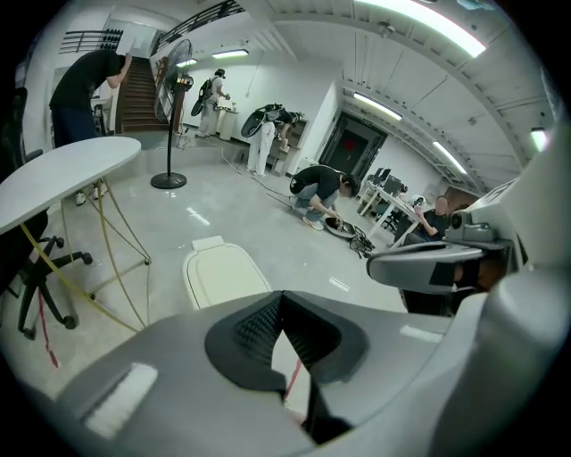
Need depth of pixel (271, 170) from the camera. [inches] Roughly is fine. Return JSON.

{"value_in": 112}

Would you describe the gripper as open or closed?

It appears partly open.

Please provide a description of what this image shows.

A wide-angle view over a grey gripper with black fingers shows a bright indoor room with a pale shiny floor, a white table, a pedestal fan, a staircase and several people, one of whom is crouching over items on the floor.

Depth to pixel (385, 171), please. [inches] Roughly is fine. Return JSON.

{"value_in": 103}

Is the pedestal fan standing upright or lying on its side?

The pedestal fan is standing upright on the floor.

Compare the depth of the spot at (224, 276) and the standing fan at (169, 135). Which is farther? Return JSON.

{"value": "standing fan"}

